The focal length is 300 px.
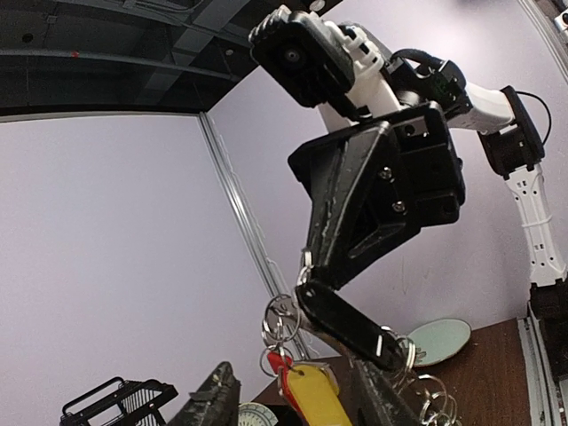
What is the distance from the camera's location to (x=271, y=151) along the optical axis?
904 mm

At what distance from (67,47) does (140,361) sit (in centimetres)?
271.3

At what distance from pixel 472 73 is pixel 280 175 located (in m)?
0.610

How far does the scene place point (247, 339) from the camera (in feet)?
2.777

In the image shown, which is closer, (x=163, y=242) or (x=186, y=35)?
(x=163, y=242)

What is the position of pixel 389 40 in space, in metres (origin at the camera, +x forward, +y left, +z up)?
(0.628, -0.242, 0.454)

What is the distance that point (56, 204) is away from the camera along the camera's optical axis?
568mm

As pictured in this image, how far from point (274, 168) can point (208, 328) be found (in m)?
0.515

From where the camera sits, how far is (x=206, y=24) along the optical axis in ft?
6.844

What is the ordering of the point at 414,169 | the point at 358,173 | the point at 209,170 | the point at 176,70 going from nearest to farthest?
the point at 358,173 → the point at 414,169 → the point at 209,170 → the point at 176,70

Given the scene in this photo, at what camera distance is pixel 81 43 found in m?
1.835

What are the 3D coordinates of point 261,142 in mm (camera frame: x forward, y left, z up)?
(917, 99, 250)

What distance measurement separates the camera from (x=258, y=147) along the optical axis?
928 mm

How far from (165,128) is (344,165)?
935 millimetres

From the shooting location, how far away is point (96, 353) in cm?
52.4

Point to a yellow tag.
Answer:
(318, 397)

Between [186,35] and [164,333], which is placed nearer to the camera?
[164,333]

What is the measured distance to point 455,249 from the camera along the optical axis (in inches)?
25.83
